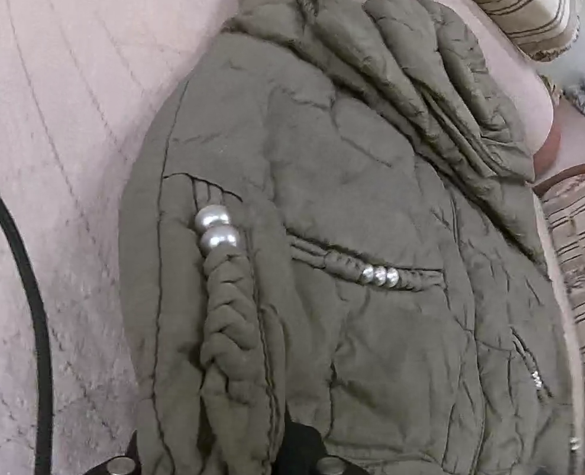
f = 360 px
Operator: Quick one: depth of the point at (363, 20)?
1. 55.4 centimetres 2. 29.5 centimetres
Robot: 2. 29.5 centimetres
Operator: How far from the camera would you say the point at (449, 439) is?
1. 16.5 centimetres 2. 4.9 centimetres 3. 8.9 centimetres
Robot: 1. 16.5 centimetres
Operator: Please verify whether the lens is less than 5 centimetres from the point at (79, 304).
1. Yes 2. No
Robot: 2. No
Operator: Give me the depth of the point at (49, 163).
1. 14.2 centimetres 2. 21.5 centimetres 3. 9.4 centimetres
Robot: 1. 14.2 centimetres
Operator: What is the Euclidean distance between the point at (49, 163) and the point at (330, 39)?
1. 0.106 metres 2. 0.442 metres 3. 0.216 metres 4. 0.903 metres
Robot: 3. 0.216 metres
